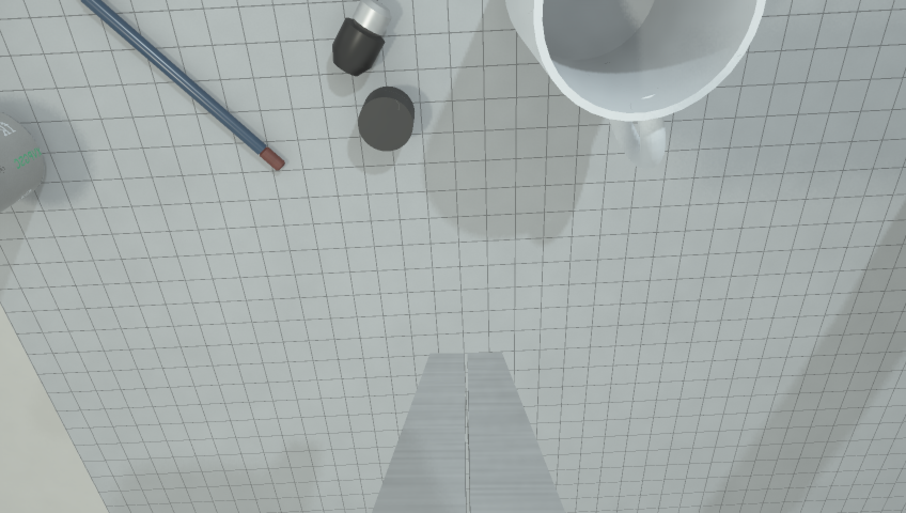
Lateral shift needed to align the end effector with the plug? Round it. Just about 2in left.
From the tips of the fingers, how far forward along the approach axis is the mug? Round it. About 7in, forward only.
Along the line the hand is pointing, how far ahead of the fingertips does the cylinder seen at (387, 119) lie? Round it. The cylinder seen at (387, 119) is 7in ahead.
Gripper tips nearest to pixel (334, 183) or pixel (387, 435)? The answer is pixel (334, 183).
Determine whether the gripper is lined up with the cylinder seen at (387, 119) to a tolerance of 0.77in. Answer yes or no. no
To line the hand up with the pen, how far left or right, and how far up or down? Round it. You'd go 6in left and 1in up.
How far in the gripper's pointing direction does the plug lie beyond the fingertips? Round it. Around 7in to go.
